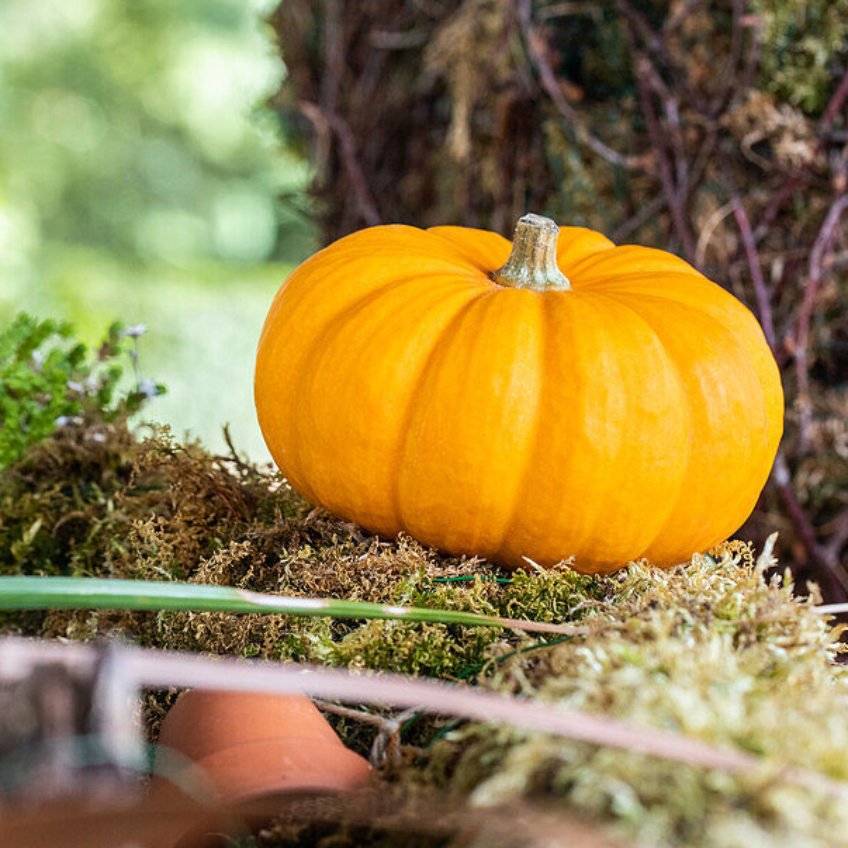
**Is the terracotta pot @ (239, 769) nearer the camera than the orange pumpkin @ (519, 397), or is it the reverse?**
terracotta pot

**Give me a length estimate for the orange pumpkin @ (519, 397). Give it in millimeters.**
104

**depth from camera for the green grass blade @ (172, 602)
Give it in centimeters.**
20

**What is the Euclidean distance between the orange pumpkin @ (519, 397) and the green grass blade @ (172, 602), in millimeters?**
88

